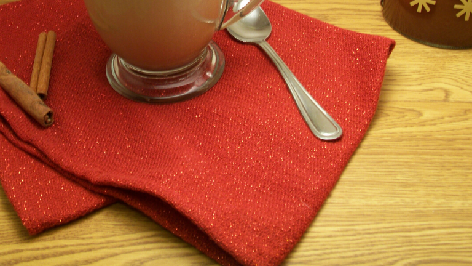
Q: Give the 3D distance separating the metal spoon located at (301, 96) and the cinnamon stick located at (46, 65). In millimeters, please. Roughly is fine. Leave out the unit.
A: 160
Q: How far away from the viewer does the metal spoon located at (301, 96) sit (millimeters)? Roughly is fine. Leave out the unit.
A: 473
